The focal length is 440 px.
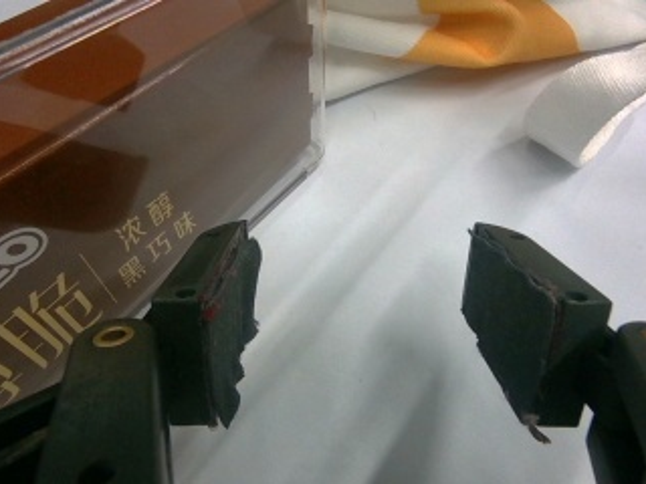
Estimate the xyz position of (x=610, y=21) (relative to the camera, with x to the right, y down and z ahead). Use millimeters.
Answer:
(121, -93, 184)

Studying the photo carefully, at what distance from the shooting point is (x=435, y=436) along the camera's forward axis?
0.105 m

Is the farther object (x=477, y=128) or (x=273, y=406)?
(x=477, y=128)

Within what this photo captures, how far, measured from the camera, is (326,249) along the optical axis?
0.454ft

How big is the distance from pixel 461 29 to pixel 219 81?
0.107 m

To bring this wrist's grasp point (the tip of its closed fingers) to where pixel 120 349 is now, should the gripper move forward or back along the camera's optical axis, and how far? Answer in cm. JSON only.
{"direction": "back", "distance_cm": 4.9}

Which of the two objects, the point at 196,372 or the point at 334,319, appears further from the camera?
the point at 334,319

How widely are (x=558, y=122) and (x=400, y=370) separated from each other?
92 millimetres

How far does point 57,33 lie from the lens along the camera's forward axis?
0.071 metres

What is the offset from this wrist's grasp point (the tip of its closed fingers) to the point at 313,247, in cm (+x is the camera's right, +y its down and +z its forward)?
(-1.2, -0.1, 2.7)

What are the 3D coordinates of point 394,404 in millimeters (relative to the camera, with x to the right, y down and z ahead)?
(18, 41, 110)

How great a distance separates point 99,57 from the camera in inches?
3.07

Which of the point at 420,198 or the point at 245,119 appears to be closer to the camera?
the point at 245,119

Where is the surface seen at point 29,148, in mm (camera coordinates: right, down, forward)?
(-51, -16, 75)

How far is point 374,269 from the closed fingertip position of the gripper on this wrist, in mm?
24

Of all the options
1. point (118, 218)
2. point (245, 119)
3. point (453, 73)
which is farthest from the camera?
point (453, 73)

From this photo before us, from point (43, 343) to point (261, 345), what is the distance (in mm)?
51

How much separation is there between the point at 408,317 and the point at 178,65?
0.087 meters

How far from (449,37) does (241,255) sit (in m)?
0.130

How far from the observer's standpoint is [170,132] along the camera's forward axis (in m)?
0.099

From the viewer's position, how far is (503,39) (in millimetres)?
164

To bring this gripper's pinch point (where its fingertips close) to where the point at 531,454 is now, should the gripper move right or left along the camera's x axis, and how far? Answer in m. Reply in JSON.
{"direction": "right", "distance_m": 0.040}

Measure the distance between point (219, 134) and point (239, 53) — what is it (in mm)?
20

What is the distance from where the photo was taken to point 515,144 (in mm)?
167

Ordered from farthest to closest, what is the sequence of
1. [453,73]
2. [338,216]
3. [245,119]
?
[453,73] > [338,216] > [245,119]

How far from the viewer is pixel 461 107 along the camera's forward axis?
0.591ft

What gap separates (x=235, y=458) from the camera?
10.2 cm
